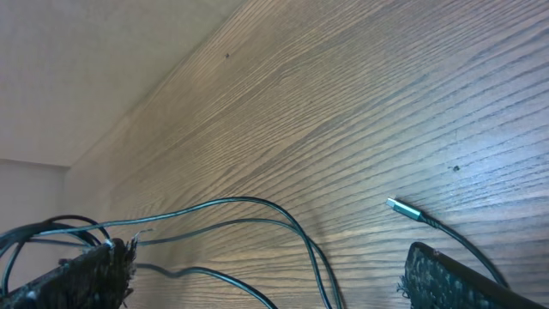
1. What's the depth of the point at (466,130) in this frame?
226 millimeters
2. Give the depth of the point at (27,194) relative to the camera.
872 millimeters
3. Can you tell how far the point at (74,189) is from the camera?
877 millimeters
